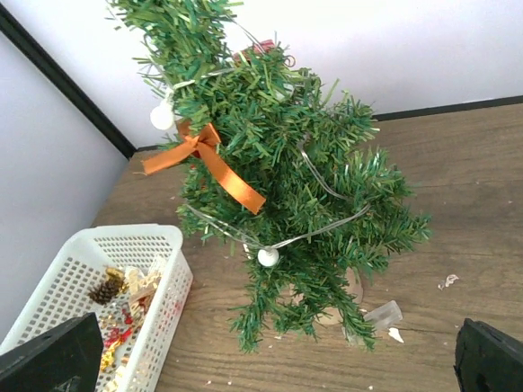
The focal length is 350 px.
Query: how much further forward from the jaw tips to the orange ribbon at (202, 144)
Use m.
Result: 0.163 m
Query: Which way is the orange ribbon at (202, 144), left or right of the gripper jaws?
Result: left
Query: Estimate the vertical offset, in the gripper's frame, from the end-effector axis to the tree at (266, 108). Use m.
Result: 0.037 m up
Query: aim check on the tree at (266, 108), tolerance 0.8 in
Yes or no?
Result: no
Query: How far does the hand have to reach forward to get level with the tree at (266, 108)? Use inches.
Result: 6.9 in
